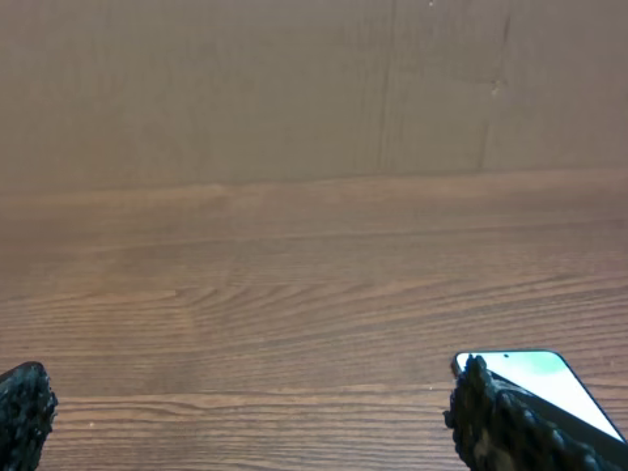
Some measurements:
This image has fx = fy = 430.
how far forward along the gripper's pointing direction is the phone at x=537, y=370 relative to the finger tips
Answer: 5.9 inches
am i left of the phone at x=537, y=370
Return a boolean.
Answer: True
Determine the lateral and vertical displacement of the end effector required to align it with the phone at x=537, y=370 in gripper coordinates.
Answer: Right by 7.5 inches; down by 5.4 inches
